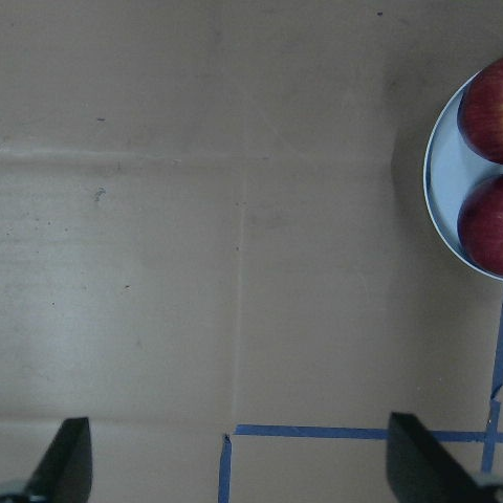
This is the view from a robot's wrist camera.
Need to align with the apple @ column 495, row 117: what's my horizontal and vertical correction? Use m.
=> 0.19 right, then 0.13 up
How far forward, along the gripper's axis, is the apple @ column 495, row 117 from the tips of the jaws? Use m.
=> 0.18
